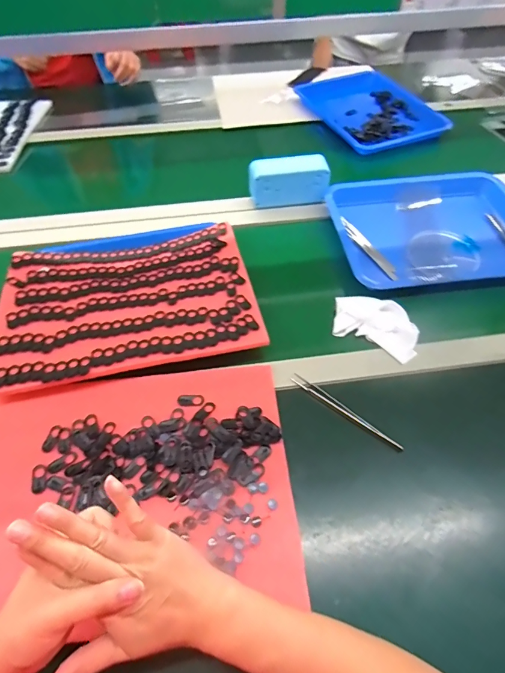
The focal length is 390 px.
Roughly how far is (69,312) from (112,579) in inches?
14.55

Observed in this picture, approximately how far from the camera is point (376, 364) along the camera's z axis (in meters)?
0.52

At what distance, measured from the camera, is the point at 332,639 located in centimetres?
29.8

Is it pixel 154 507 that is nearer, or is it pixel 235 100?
pixel 154 507

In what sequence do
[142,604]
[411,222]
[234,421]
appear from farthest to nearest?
[411,222] → [234,421] → [142,604]

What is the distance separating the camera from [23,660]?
0.878ft

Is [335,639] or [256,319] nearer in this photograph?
[335,639]

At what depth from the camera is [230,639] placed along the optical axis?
0.957 feet

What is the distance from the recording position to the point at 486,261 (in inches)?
24.61

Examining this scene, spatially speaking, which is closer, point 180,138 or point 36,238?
point 36,238

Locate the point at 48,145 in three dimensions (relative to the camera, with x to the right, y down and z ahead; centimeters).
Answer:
(-48.2, -45.4, 92.2)

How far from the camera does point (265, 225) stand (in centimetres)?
72.7

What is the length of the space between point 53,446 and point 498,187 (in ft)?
2.77

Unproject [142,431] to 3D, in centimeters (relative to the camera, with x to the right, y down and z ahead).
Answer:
(-12.6, 11.0, 44.8)

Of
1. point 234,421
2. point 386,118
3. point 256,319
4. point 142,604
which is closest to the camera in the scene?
point 142,604

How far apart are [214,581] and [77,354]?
0.31 m

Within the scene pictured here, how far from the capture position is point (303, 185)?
2.306 ft

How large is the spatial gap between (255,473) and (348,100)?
3.236ft

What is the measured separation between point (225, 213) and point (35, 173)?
19.45 inches

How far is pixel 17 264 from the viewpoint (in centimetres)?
59.2

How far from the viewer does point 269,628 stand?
0.30 meters

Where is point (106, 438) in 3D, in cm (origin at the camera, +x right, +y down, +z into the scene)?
(-16.7, 11.7, 44.5)

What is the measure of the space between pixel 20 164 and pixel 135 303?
57.8 centimetres
